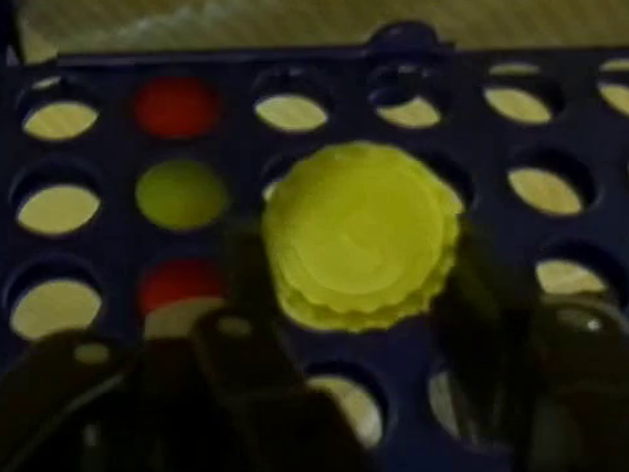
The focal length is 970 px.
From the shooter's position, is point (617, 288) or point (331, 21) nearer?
point (617, 288)

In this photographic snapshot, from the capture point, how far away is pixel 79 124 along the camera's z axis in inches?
10.49

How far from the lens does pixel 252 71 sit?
0.894ft

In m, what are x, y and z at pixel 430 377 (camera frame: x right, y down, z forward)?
(0.027, 0.034, 0.243)

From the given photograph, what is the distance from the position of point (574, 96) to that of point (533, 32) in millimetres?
61

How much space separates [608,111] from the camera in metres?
0.287

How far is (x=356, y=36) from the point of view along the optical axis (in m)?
0.332

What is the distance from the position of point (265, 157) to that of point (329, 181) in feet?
0.357

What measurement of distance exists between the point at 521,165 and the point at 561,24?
3.39 inches

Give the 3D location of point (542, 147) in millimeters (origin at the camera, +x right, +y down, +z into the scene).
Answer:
(62, -25, 279)

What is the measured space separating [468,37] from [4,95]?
6.42 inches

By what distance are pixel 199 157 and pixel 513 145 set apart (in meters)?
0.087

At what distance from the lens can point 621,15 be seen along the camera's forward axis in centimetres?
34.2

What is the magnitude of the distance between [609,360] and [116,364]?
0.196 ft

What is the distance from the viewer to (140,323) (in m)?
0.240

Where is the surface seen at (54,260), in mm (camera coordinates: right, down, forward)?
(-67, 6, 244)

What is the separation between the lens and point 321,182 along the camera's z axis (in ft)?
0.505

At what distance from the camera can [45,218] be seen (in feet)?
0.832

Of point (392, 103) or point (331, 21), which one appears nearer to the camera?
point (392, 103)

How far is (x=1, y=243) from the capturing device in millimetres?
242
